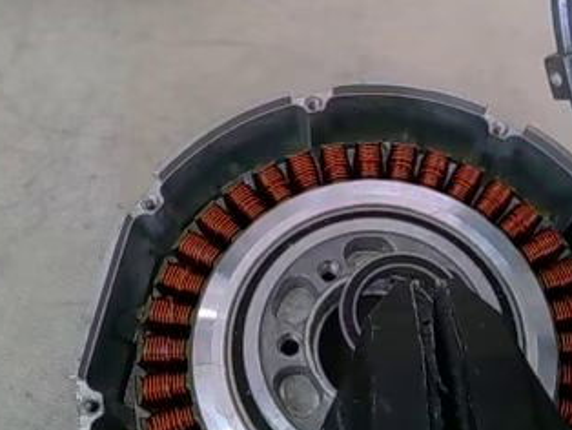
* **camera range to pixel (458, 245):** 113 mm
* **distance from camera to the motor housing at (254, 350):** 109 mm
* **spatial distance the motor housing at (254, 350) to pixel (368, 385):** 38 mm
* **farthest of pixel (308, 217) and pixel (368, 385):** pixel (308, 217)
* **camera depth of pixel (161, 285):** 114 mm
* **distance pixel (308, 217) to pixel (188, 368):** 29 mm
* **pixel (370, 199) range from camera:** 115 mm
